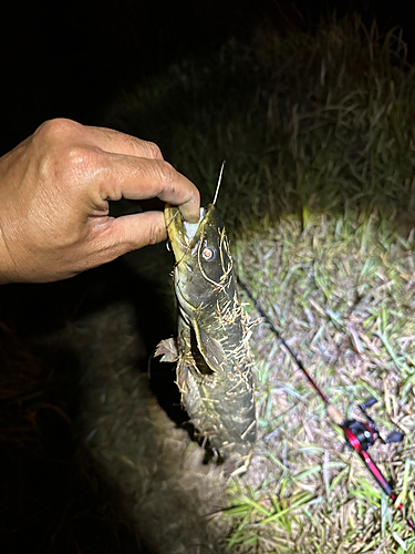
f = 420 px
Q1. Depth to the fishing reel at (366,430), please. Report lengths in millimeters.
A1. 666 mm.

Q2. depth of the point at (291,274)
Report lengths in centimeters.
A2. I'd estimate 85 cm.

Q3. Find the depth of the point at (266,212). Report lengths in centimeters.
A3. I'd say 93 cm.

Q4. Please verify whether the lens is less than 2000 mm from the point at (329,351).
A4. Yes

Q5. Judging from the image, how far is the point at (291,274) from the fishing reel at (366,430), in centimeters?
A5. Just about 32 cm.

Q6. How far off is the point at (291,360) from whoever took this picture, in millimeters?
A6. Depth: 781 mm.

